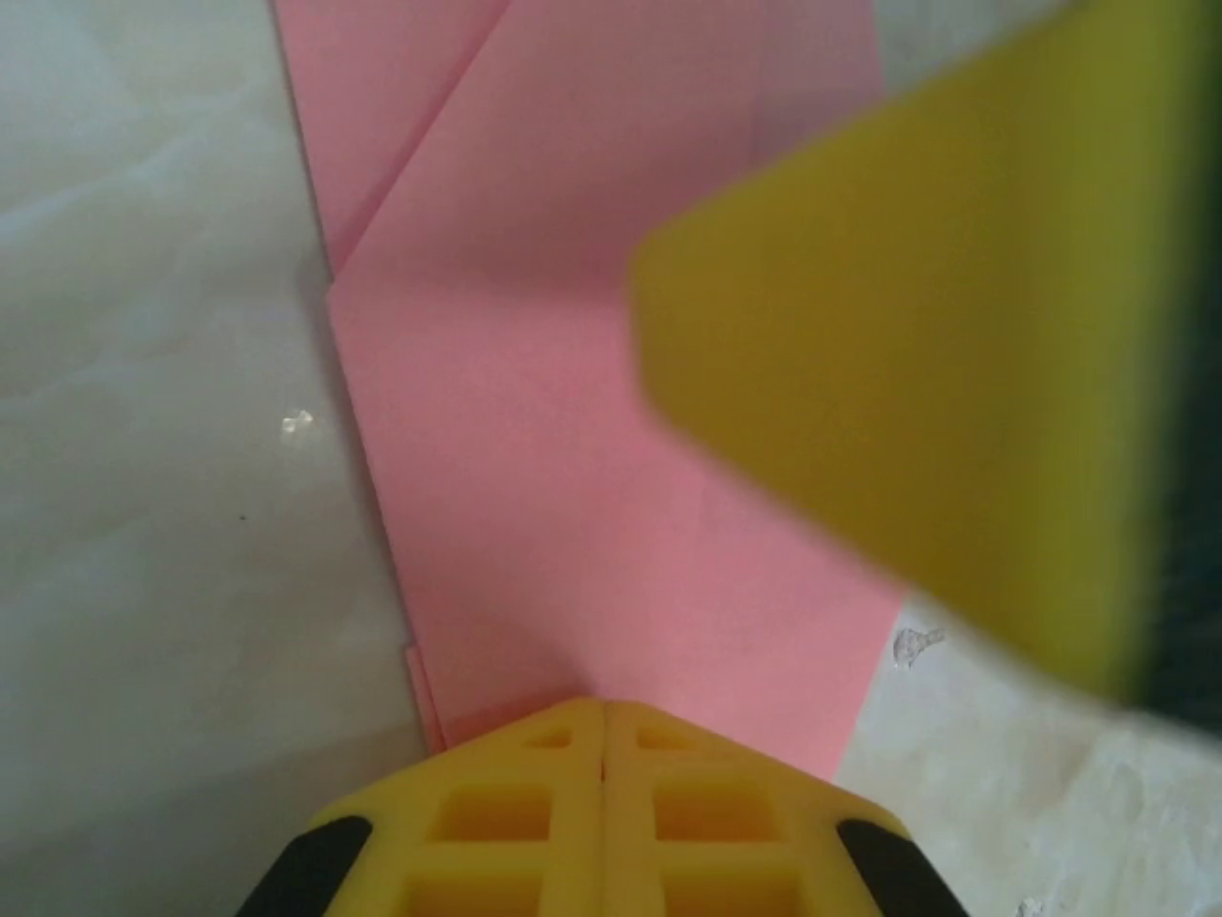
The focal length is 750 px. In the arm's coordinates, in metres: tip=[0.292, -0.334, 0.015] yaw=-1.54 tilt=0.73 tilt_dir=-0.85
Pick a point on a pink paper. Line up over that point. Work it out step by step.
Pink paper: at (579, 554)
Where the gripper would land: (594, 733)
Gap right in the picture ≈ -0.002 m
Gap up in the picture ≈ 0.023 m
Picture right, in the arm's axes = (cos(yaw), sin(yaw)) = (cos(-1.54), sin(-1.54)) = (0.031, -1.000)
Picture up, in the arm's axes = (-sin(yaw), cos(yaw)) = (1.000, 0.031)
Move = gap right · picture right + gap up · picture up = -0.002 · (0.031, -1.000) + 0.023 · (1.000, 0.031) = (0.023, 0.003) m
New position = tip + move = (0.292, -0.334) + (0.023, 0.003) = (0.315, -0.331) m
Length of the move = √(0.023² + 0.003²) = 0.023 m
Lined up before moving (within 0.02 m)? 0.023 ≥ 0.02, so no
